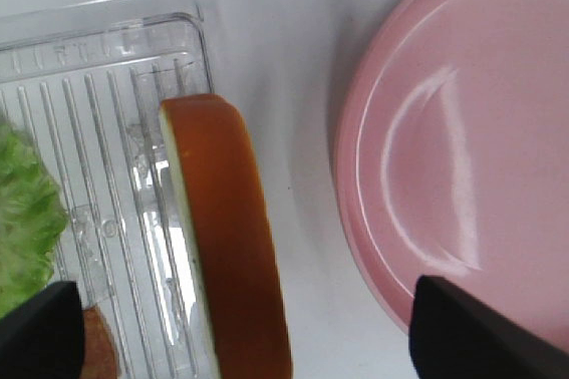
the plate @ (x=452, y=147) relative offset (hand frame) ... right by 10.5 centimetres, then up by 0.1 centimetres, then forward by 13.7 centimetres
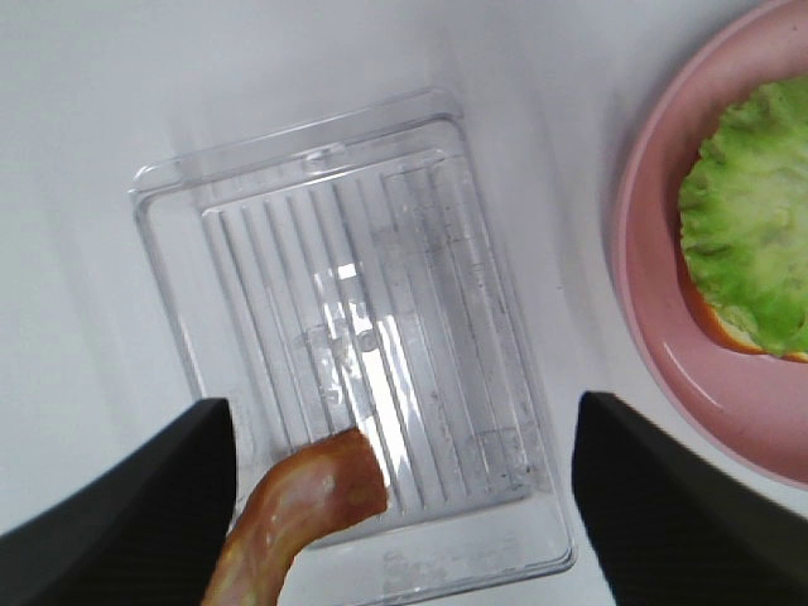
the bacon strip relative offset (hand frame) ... left by 3.6 centimetres, then down by 12.9 centimetres, then forward by 14.0 centimetres
